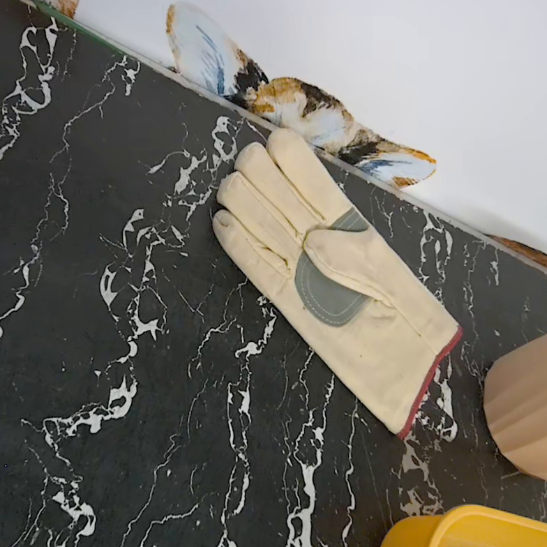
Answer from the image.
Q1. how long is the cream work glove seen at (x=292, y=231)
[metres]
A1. Best guess, 0.242 metres.

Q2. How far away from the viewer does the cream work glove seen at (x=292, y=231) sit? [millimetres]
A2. 394 millimetres or so.

